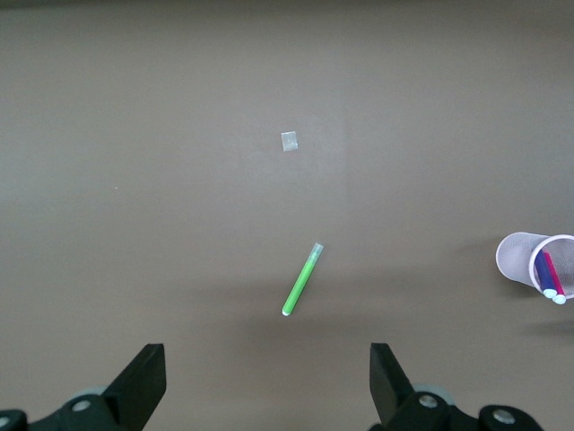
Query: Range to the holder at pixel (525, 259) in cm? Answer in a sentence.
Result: The camera is separated from the holder at pixel (525, 259) by 48.8 cm.
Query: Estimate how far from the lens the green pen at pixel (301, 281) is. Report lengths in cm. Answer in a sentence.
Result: The green pen at pixel (301, 281) sits 57.3 cm from the camera.
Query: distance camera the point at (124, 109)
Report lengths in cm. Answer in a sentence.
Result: From where the picture was taken, the point at (124, 109) is about 57.7 cm away.
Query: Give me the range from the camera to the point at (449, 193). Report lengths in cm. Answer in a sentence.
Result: From the look of it, the point at (449, 193) is 56.6 cm from the camera.
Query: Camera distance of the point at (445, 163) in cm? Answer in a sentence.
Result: The range from the camera to the point at (445, 163) is 56.4 cm.
